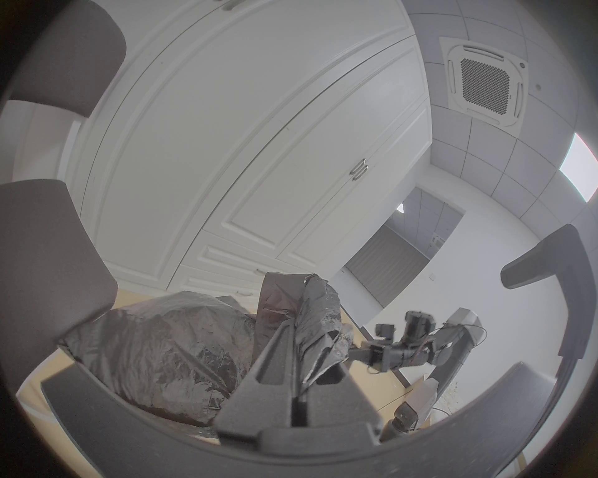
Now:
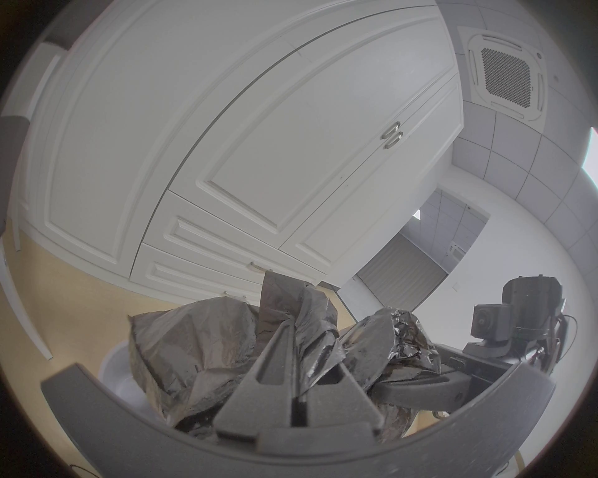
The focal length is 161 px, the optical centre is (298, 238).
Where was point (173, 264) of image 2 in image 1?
[202, 275]
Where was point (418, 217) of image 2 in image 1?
[401, 210]
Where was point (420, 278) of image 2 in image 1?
[406, 267]
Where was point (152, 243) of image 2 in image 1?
[188, 263]
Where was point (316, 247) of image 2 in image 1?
[303, 254]
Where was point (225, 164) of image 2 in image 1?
[240, 210]
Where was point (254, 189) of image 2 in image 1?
[259, 223]
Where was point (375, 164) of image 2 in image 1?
[345, 192]
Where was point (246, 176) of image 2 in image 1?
[254, 216]
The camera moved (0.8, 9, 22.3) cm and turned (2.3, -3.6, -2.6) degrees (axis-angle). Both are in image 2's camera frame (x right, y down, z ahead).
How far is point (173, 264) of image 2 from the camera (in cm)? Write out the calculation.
Same point in image 1: (202, 275)
Lens distortion: too large to triangulate
Depth by eye ≈ 42.8 cm
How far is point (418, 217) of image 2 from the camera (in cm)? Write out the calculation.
Same point in image 1: (401, 210)
Lens distortion: too large to triangulate
Depth by eye ≈ 398.4 cm
